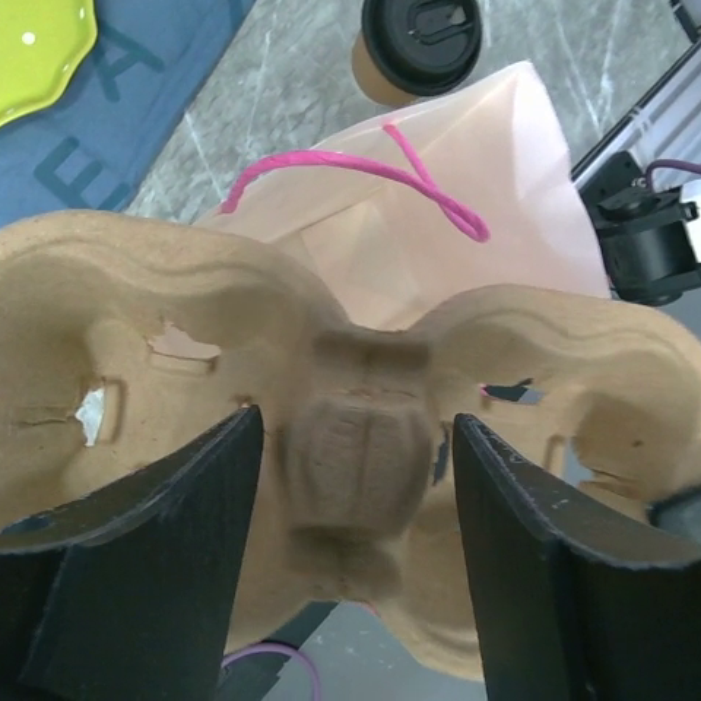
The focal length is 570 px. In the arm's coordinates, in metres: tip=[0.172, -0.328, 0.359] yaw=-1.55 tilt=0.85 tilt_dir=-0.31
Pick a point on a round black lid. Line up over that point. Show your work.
Round black lid: pixel (421, 43)
Where the gripper would land: (356, 422)
Error right in the image ~ 0.117 m
Error up in the image ~ 0.207 m
Image right, in the arm's axes = (cos(yaw), sin(yaw)) = (cos(-1.55), sin(-1.55)) = (0.021, -1.000)
Image up, in the arm's axes = (-sin(yaw), cos(yaw)) = (1.000, 0.021)
Move = error right * image right + error up * image up = 0.117 * (0.021, -1.000) + 0.207 * (1.000, 0.021) = (0.209, -0.113) m
Goal = tip + move = (0.172, -0.328) + (0.209, -0.113) = (0.381, -0.441) m
Distance to move = sqrt(0.209**2 + (-0.113)**2) = 0.238 m
Lined up already (within 0.02 m)? 0.238 >= 0.02, so no
